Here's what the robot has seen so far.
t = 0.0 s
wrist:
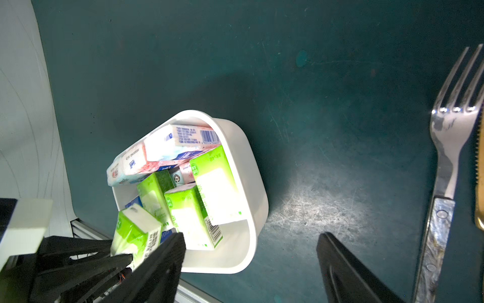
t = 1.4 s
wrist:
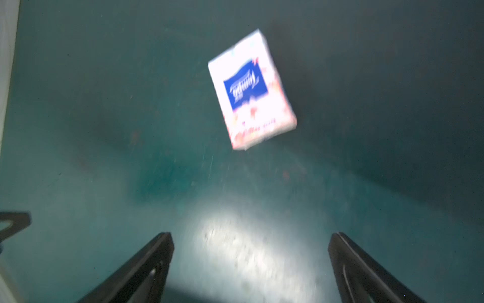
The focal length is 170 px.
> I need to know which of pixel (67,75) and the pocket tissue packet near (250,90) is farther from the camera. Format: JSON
{"result": "pixel (67,75)"}
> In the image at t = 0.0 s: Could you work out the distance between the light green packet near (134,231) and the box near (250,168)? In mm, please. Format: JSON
{"result_mm": 161}
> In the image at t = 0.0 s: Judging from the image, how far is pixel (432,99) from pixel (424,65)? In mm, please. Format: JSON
{"result_mm": 27}
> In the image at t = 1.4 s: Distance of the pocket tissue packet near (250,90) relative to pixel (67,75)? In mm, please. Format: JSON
{"result_mm": 360}
